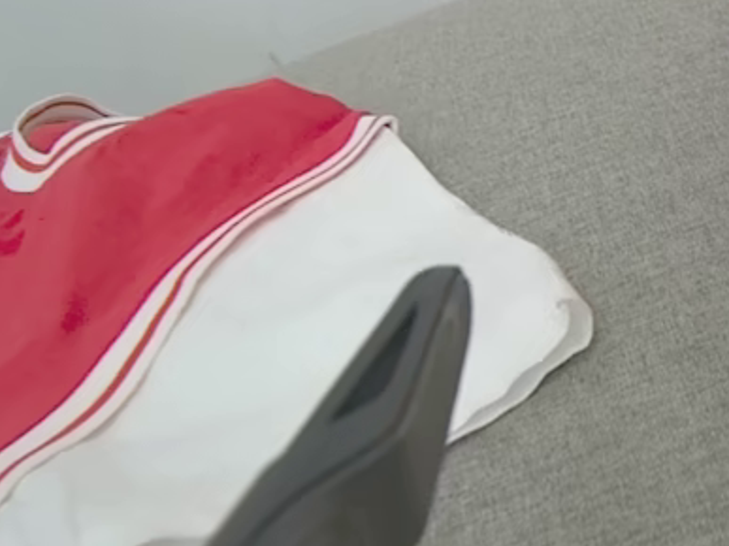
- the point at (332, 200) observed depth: 276 mm
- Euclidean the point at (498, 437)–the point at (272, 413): 55 mm
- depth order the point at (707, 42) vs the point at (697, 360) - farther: the point at (707, 42)
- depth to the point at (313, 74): 407 mm
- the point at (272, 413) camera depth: 227 mm
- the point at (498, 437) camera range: 199 mm
